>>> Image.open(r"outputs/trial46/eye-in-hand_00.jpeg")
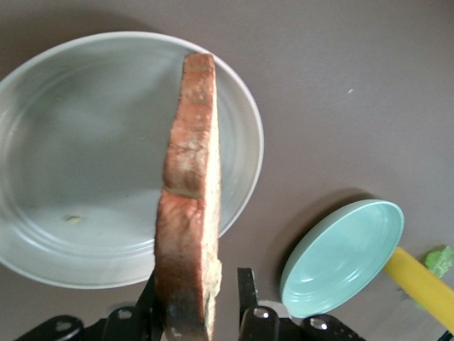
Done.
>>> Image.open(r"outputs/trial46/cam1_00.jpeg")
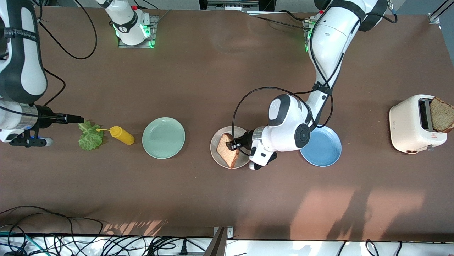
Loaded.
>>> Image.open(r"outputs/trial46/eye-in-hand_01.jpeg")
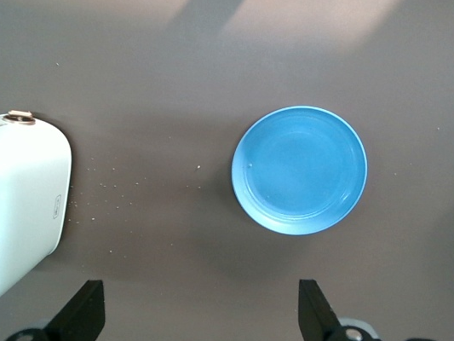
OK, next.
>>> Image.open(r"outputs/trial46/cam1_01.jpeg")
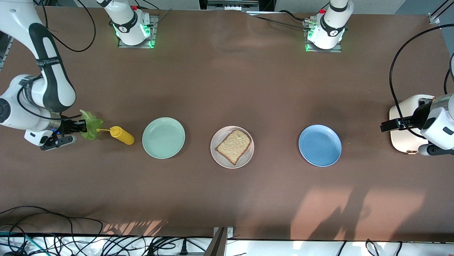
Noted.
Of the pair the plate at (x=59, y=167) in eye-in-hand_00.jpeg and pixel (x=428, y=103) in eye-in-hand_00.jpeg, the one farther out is pixel (x=428, y=103) in eye-in-hand_00.jpeg.
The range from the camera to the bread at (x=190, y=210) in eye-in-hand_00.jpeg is 0.113 m.
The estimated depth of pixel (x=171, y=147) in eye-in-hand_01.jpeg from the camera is 0.509 m.
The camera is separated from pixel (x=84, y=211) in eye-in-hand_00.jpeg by 0.246 m.
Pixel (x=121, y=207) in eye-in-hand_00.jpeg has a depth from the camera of 0.258 m.
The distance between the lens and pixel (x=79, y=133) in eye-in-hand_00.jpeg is 0.216 m.
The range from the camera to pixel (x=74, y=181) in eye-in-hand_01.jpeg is 0.529 m.
